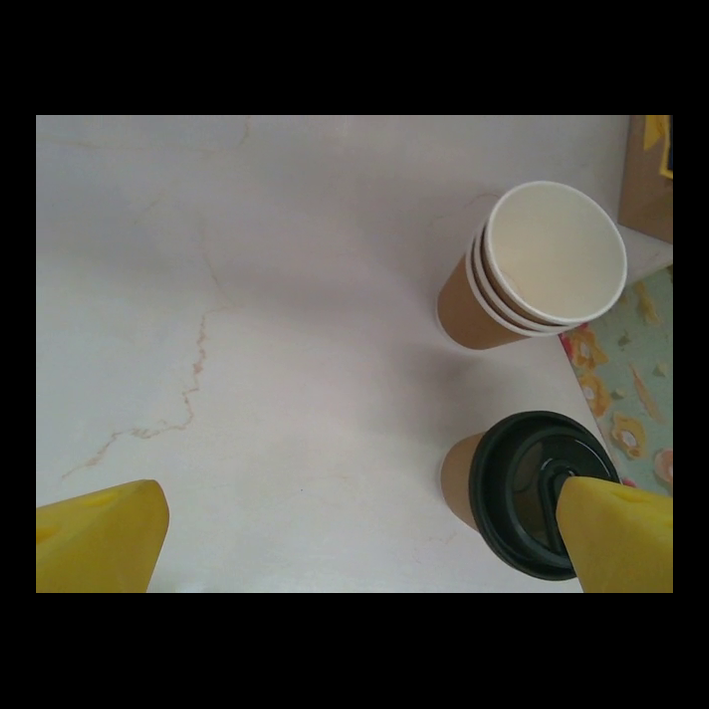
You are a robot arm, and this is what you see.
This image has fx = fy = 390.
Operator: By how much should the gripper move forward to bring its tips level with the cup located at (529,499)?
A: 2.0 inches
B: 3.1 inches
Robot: B
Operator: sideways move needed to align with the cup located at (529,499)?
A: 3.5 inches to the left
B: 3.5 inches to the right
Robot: B
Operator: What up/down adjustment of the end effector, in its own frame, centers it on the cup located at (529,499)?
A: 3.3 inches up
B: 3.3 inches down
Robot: B
